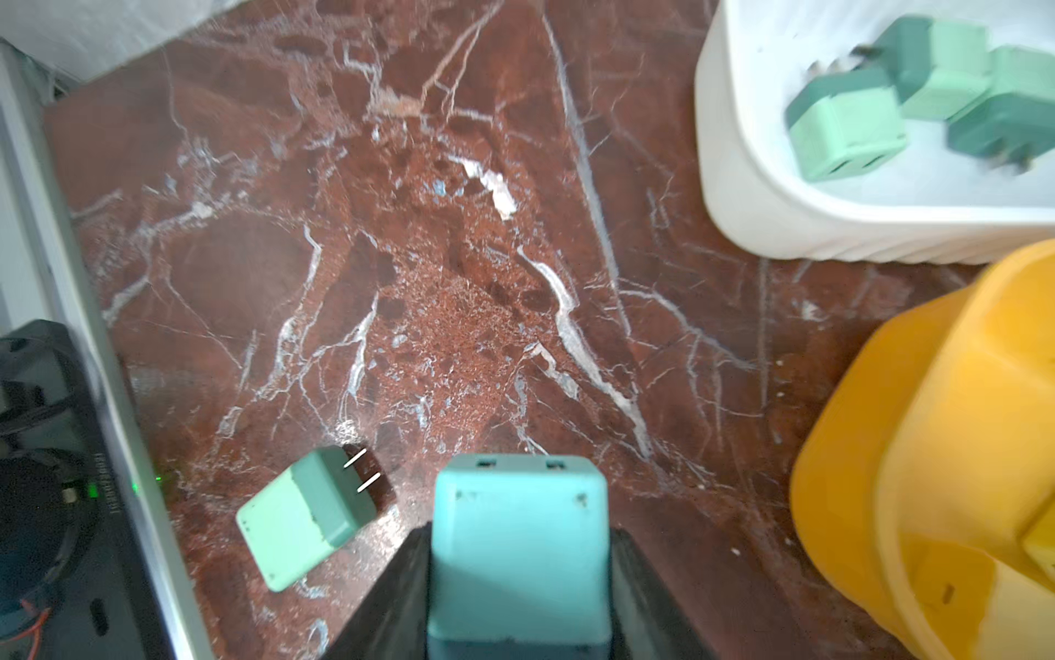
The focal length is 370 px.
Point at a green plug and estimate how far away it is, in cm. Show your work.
Location: (309, 510)
Opposite edges: (274, 479), (332, 552)
Span in the image = sqrt((332 - 274)^2 + (552 - 479)^2) = 93 px
Real span ≈ 4.1 cm
Distance from the camera = focal length * real span / span in the image = 370 * 4.1 / 93 = 16.3 cm
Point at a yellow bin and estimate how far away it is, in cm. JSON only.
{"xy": [925, 475], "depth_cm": 17.8}
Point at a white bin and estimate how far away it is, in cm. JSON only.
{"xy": [797, 218], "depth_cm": 15.9}
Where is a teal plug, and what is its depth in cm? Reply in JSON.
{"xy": [844, 120], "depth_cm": 19.2}
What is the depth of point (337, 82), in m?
0.244
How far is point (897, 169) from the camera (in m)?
0.213
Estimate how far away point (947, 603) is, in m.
0.154
